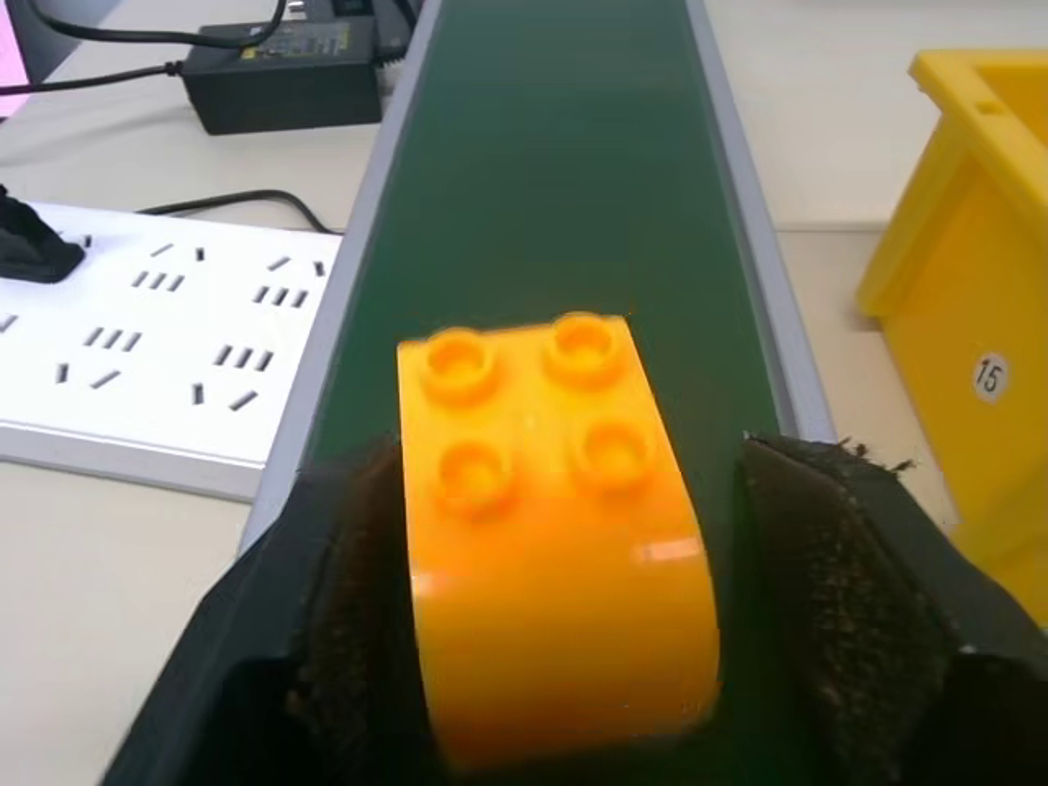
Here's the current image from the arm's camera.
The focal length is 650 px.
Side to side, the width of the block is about 33 mm.
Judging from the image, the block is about 54 mm long.
